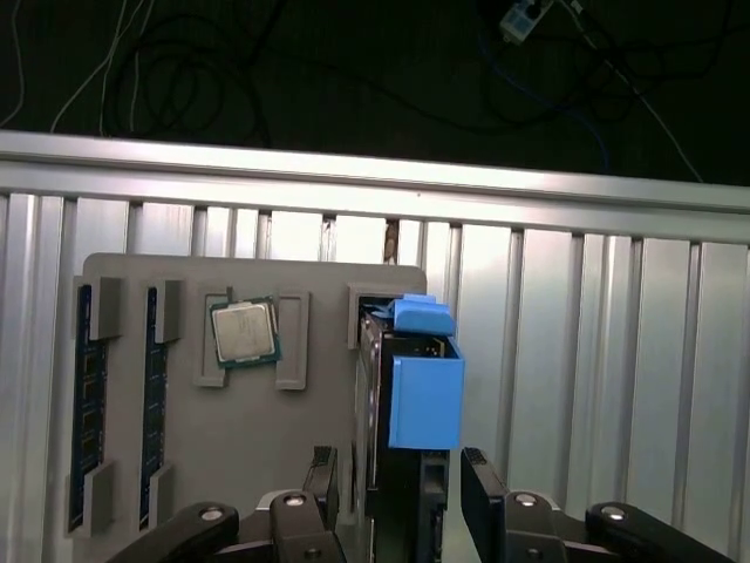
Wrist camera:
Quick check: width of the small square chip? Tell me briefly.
Approximately 1.4 inches.
